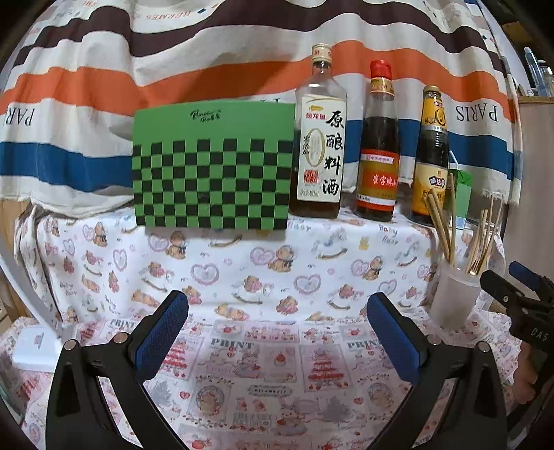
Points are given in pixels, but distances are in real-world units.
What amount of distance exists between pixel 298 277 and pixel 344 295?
7.8 cm

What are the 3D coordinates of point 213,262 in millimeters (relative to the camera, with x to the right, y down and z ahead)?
(-77, 39, 252)

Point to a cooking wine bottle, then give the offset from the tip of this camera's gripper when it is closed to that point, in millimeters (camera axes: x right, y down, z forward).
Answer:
(320, 138), offset (56, -152, 116)

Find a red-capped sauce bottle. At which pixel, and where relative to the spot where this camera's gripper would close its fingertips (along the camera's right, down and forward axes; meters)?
(379, 145), offset (0.147, -0.155, 0.128)

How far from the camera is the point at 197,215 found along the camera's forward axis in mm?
213

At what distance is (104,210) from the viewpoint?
0.818ft

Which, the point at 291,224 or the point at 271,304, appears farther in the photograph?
the point at 271,304

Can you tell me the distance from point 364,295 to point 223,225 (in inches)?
8.91

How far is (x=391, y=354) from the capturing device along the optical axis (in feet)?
0.235

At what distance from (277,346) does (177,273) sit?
15.9 cm

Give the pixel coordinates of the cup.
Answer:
(454, 297)

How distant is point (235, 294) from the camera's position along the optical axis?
0.886 ft

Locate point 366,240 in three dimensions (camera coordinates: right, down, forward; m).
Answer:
(0.119, 0.012, 0.262)

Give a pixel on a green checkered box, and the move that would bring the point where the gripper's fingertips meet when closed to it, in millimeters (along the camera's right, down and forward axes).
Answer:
[211,166], offset (-63, -99, 66)

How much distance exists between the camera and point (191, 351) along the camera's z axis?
21.3cm

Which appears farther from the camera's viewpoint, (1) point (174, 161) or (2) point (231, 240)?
(2) point (231, 240)

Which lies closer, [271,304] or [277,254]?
[277,254]

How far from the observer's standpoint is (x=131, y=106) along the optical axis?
215 millimetres

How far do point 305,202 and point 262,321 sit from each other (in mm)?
177

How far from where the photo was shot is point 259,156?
19.8 centimetres

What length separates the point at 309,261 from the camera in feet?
0.868
